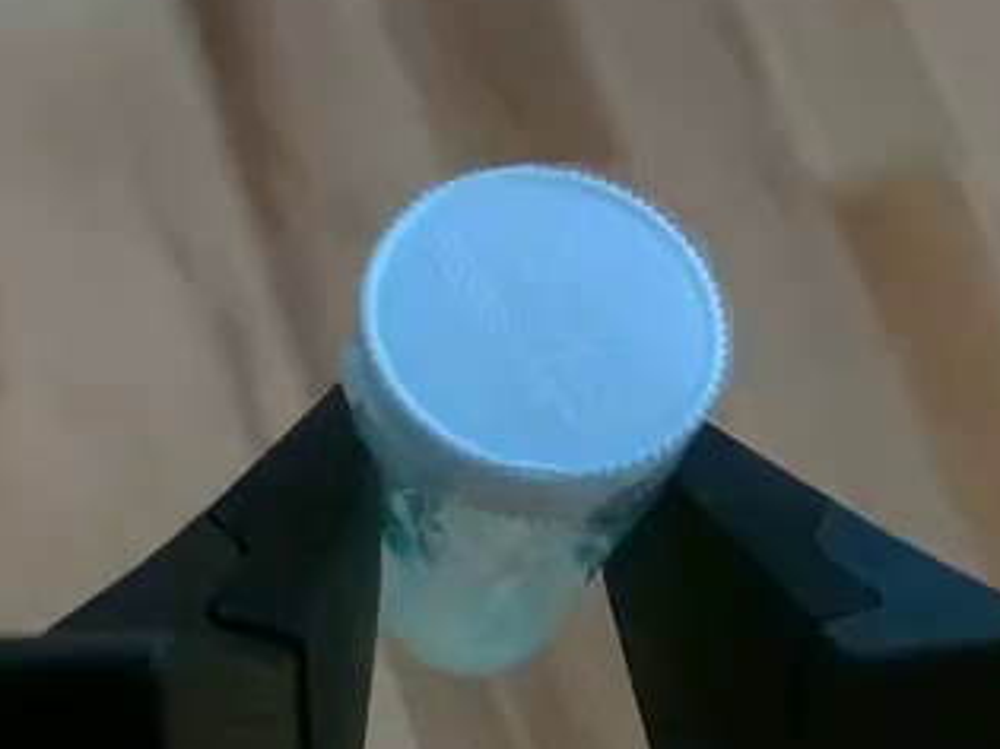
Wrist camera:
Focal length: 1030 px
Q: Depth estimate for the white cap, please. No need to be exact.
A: 74 millimetres
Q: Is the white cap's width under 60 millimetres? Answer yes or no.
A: yes
